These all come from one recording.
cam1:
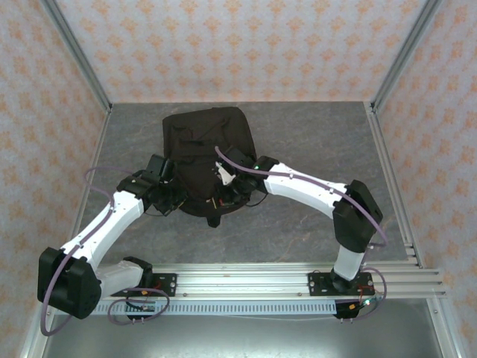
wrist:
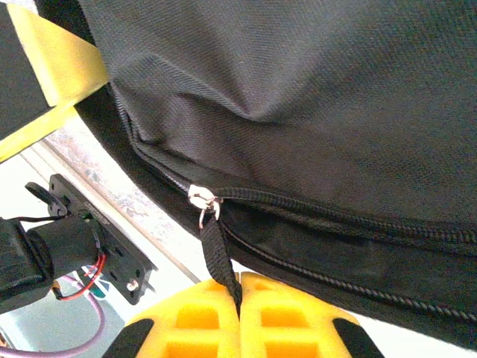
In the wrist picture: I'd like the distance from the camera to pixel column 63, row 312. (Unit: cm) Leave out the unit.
46.2
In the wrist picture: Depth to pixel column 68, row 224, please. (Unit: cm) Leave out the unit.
33.2
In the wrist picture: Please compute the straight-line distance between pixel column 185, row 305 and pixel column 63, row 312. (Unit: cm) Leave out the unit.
51.2
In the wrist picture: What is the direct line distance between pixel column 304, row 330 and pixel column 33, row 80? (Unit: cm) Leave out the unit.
11.8
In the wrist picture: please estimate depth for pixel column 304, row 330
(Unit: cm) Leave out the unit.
6.1
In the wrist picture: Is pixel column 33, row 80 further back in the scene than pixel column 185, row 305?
Yes
